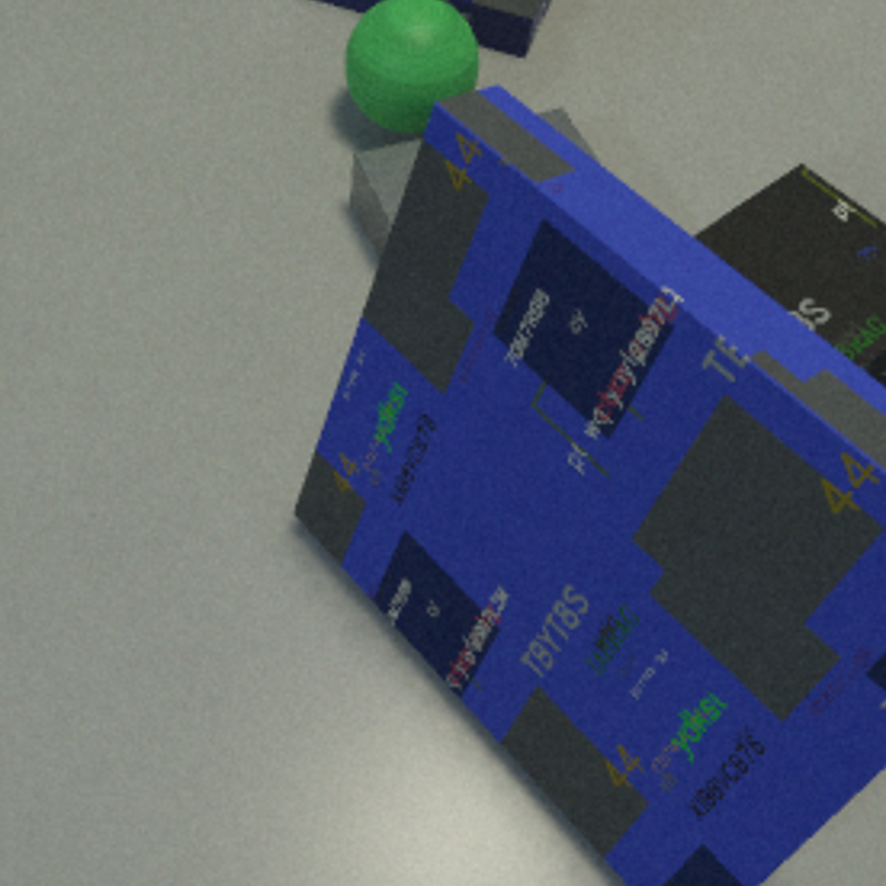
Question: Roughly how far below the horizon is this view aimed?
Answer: 56°

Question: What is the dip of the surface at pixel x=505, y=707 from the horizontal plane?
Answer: 75°

